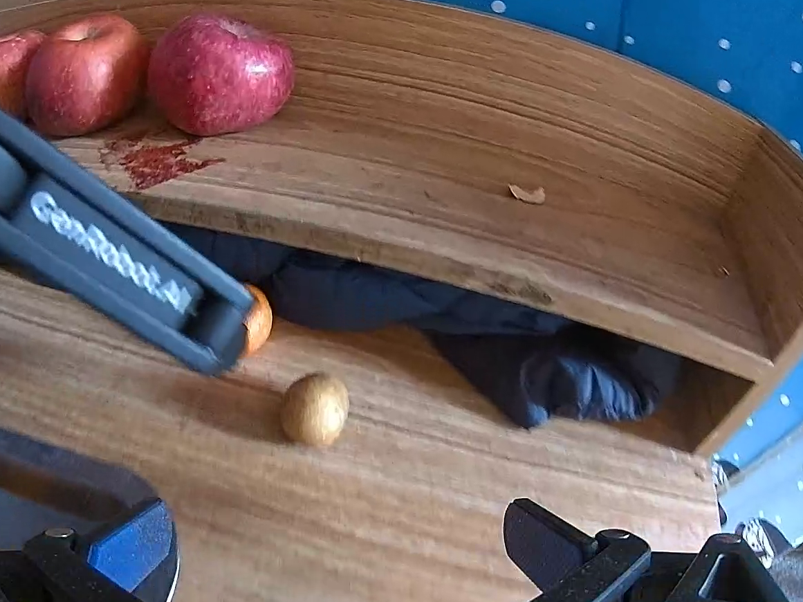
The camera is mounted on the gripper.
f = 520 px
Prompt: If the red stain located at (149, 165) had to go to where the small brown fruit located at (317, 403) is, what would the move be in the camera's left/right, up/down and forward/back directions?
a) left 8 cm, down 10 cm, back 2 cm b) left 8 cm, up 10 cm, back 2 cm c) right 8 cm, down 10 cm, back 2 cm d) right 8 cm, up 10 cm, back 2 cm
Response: c)

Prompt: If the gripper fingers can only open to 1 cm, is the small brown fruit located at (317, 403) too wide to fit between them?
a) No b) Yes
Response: b)

